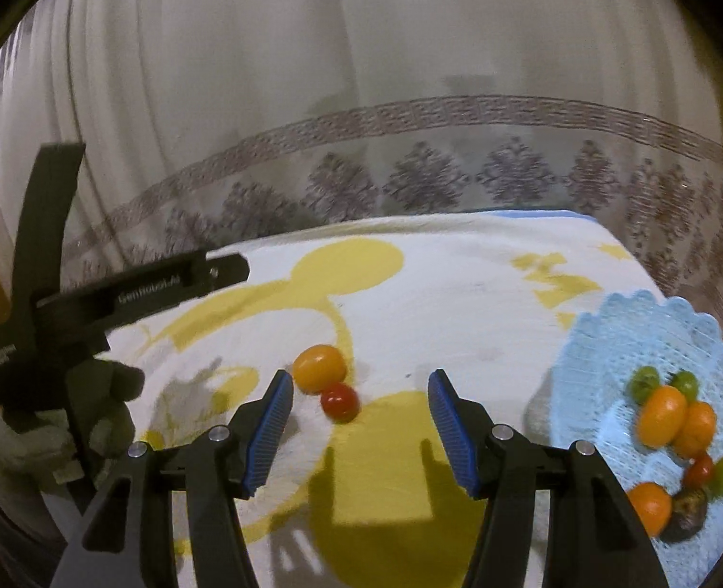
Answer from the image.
Work out how far the surface at 403,246 is from the camera's viewpoint. Answer: 38.2 cm
Which of the two, the surface at 256,89 or the surface at 254,545, is further from the camera? Answer: The surface at 256,89
Distance between the surface at 351,475 and the surface at 256,89 please Answer: 52.5 cm
i need the depth for the surface at 558,160 Answer: 37.0 cm
